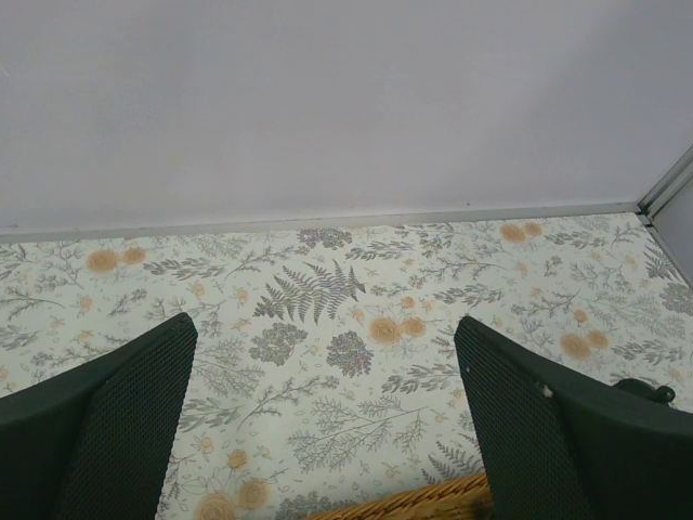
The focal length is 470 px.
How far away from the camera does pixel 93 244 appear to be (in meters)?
0.628

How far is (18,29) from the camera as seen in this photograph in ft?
1.417

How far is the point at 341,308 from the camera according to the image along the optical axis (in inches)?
24.53

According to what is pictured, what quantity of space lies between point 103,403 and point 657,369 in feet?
2.393

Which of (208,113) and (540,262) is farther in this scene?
(540,262)

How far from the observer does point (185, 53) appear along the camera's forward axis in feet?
1.584

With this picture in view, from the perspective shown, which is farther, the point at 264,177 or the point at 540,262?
the point at 540,262

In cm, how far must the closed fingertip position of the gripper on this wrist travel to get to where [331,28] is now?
43.5

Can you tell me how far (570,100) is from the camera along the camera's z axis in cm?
63.7

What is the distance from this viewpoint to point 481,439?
0.126 meters

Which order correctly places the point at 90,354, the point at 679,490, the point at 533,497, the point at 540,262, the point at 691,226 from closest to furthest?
the point at 679,490
the point at 533,497
the point at 90,354
the point at 540,262
the point at 691,226

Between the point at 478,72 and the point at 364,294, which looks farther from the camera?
the point at 364,294

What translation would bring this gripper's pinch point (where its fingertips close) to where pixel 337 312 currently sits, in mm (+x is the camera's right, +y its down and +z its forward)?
(-6, 49, 469)

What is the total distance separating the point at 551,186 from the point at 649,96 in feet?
0.589

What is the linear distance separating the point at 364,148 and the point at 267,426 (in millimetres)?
373

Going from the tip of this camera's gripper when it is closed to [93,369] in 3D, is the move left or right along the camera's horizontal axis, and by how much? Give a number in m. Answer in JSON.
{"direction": "left", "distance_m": 0.046}

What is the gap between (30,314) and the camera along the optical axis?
0.552 m

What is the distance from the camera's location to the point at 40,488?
0.066 meters

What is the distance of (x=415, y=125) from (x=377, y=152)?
6.2cm

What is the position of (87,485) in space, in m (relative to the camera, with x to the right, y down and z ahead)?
(-0.046, 0.040, 0.080)

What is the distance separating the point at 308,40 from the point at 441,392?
432 millimetres

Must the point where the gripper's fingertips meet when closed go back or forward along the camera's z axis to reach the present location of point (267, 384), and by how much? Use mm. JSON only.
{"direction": "forward", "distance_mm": 395}

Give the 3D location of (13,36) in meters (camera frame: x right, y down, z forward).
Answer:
(-0.320, -0.215, 0.435)

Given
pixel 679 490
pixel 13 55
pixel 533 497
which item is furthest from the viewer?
pixel 13 55

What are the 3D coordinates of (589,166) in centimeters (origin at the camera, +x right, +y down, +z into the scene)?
(38.9, -15.0, 75.4)

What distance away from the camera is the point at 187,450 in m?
0.486

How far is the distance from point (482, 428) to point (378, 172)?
1.876 ft
